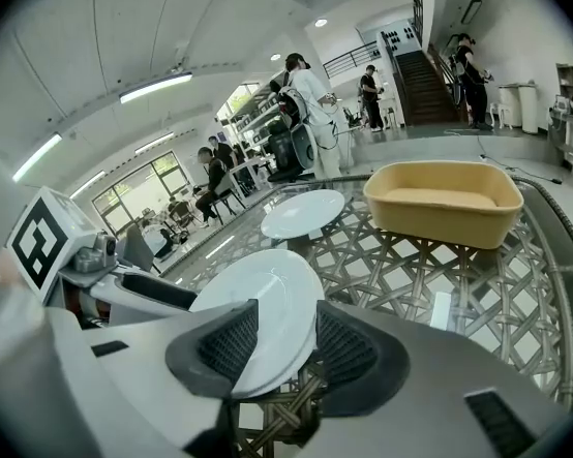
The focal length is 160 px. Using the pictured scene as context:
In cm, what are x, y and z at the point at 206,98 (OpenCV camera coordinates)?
(-204.5, -332.1, 300.0)

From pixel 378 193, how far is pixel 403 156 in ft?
8.63

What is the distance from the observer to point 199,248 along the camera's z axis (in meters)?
0.35

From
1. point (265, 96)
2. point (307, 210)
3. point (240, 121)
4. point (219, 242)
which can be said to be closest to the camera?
point (307, 210)

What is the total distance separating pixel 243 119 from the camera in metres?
2.83

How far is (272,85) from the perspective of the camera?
1.88m

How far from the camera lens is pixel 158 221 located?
2.83 metres

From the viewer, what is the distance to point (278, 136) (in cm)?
210.2

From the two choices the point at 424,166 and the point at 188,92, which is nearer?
the point at 424,166

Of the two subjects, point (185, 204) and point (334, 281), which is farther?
point (185, 204)

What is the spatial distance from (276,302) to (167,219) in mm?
3922

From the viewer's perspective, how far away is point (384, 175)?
7.77 inches

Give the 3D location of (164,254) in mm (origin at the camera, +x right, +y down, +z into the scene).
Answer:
(-2290, 502, 2494)

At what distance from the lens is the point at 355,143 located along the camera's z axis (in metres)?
2.37

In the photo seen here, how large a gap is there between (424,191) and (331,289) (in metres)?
0.19

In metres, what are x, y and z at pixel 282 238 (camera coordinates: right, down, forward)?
(-0.005, 0.014, 0.232)

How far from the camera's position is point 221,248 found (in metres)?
0.32

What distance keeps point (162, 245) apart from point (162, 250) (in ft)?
0.43

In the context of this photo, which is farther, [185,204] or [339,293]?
[185,204]

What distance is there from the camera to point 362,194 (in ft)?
0.89

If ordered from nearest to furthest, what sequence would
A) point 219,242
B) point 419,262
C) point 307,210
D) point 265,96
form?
point 419,262, point 307,210, point 219,242, point 265,96

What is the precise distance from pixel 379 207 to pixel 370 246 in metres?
0.05

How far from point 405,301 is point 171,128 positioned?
544.9 cm
